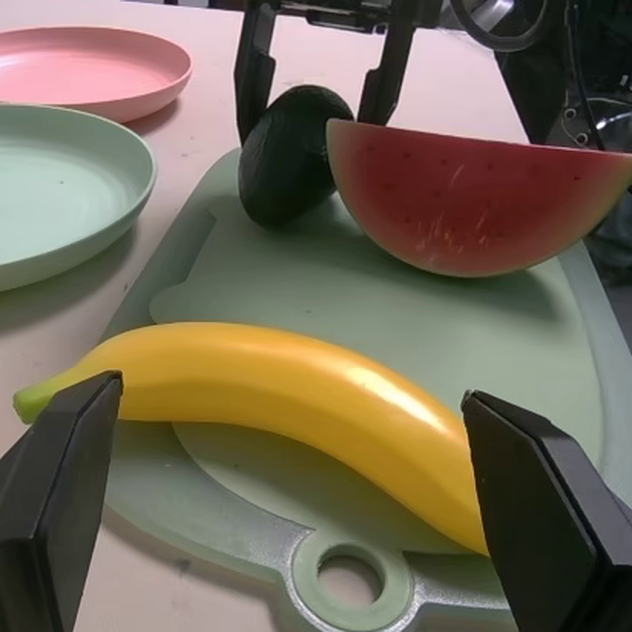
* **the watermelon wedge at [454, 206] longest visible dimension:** 11.3 cm
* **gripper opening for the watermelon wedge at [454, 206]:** 5.9 cm
